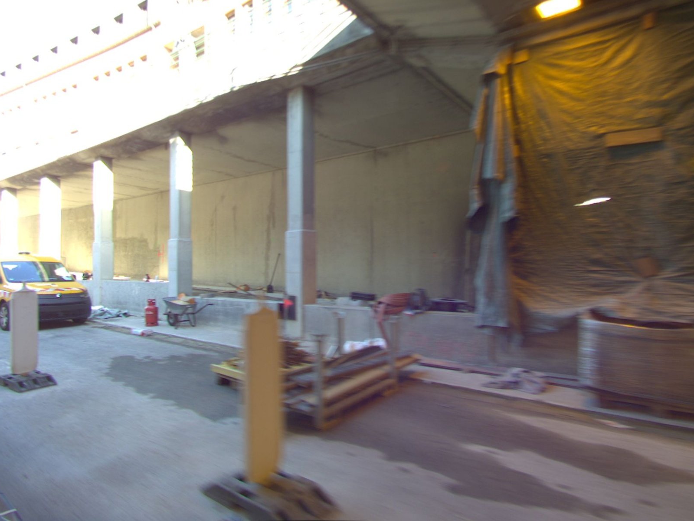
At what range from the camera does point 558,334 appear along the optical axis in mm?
5535

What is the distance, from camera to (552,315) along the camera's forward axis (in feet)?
17.4

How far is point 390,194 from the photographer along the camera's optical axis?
41.2 ft

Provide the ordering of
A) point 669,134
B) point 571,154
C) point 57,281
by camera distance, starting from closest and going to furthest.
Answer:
point 669,134 → point 571,154 → point 57,281

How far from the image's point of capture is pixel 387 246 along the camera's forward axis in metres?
12.6

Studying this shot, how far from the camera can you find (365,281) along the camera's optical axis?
13.0 meters

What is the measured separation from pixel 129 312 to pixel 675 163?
12.1 m

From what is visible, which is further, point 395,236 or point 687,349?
point 395,236

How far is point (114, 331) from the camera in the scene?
377 inches

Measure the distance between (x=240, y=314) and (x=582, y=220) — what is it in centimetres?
653

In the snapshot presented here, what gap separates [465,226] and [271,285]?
7.16 m

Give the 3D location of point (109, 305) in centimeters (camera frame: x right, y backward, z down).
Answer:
(-713, -1249, 130)

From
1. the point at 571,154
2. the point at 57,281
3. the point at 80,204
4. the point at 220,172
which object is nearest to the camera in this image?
the point at 571,154

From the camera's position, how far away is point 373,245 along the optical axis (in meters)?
12.9

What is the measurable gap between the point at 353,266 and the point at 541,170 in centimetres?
801

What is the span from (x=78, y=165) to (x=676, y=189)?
1544cm

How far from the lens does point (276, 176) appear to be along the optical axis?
597 inches

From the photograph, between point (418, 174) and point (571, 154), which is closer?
point (571, 154)

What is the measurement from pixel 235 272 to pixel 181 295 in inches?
256

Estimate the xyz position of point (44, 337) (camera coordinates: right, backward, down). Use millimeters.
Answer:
(-6384, -8687, 1571)

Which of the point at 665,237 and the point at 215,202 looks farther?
the point at 215,202

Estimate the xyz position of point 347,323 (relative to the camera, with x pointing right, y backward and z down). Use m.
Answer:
(-0.01, -7.55, 1.06)

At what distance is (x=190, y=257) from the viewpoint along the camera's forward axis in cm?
1069
